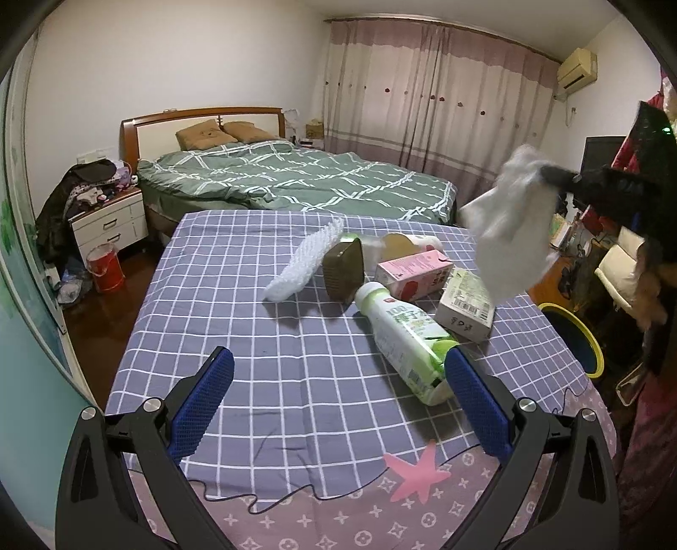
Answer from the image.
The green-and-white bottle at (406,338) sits 0.212 m from the camera.
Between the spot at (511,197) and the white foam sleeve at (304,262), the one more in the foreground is the spot at (511,197).
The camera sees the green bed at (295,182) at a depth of 1.307 m.
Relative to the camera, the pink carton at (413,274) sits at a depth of 0.301 m.
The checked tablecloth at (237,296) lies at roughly 0.302 m from the camera.
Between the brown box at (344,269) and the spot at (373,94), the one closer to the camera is the brown box at (344,269).
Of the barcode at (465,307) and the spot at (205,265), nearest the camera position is the barcode at (465,307).
